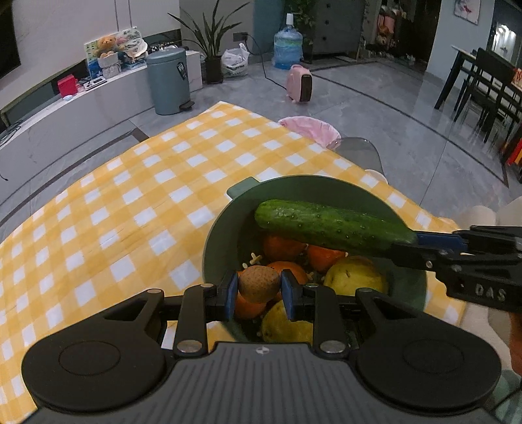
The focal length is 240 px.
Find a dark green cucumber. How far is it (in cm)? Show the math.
Pixel: (350, 231)
Opposite edges: (330, 248), (339, 208)
Span in pixels = sqrt((339 - 330)^2 + (248 - 208)^2) = 41 px
Actual span ≈ 3.6 cm
Depth = focal length * actual span / span in pixels = 240 * 3.6 / 41 = 21.1 cm
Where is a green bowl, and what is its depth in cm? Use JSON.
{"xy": [234, 236], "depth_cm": 23.3}
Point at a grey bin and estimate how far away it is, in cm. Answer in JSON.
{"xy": [167, 75], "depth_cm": 114.0}
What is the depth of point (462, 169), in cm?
112.5
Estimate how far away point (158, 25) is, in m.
1.202
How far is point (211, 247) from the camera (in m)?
0.199
